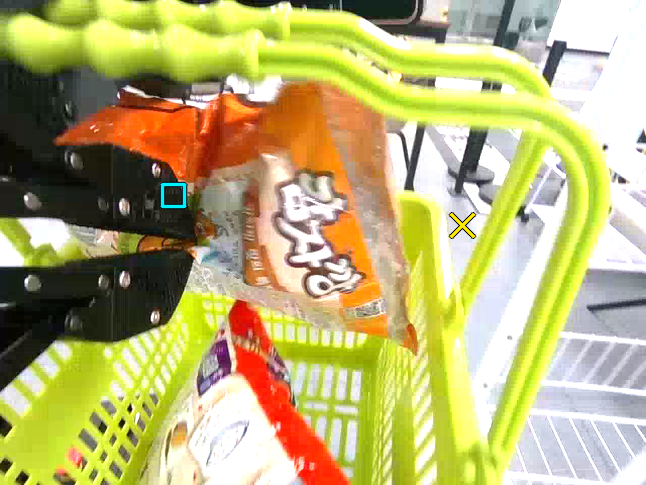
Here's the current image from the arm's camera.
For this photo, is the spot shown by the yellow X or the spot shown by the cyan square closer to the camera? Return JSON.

{"answer": "spot shown by the cyan square"}

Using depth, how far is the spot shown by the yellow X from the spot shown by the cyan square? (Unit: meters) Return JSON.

{"answer_m": 2.15}

